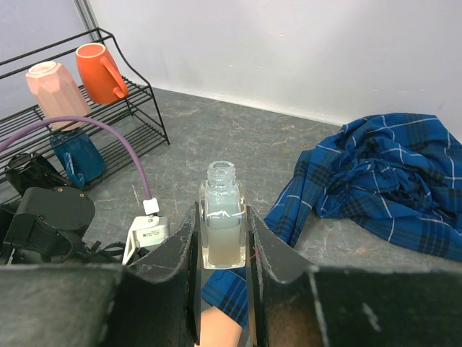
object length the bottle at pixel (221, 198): 5.3 cm
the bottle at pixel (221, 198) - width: 2.0 cm
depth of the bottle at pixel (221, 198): 12.9 cm
